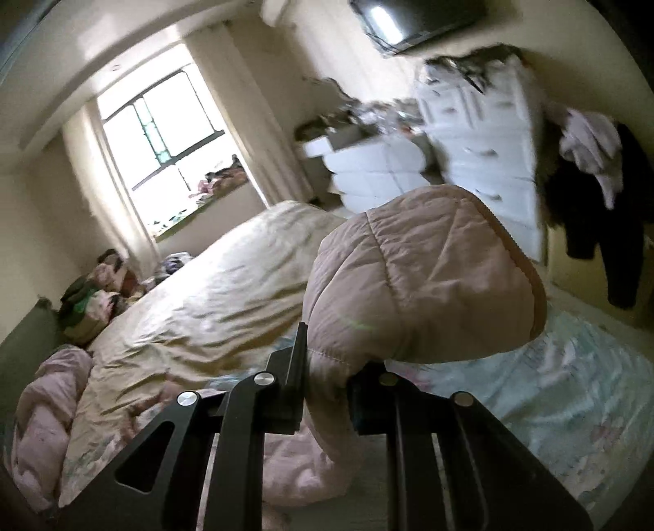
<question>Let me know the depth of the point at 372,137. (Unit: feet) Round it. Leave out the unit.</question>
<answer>5</answer>
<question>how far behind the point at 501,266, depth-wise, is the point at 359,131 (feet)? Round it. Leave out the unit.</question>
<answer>5</answer>
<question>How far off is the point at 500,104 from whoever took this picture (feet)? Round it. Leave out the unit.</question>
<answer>2</answer>
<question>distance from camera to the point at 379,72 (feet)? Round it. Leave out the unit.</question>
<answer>4</answer>
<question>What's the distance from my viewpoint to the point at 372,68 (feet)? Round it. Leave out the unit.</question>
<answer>4</answer>
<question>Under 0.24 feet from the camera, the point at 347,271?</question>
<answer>no</answer>
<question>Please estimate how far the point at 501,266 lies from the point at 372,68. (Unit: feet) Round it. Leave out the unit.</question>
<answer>6</answer>
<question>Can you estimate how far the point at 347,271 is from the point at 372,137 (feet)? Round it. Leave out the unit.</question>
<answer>6</answer>
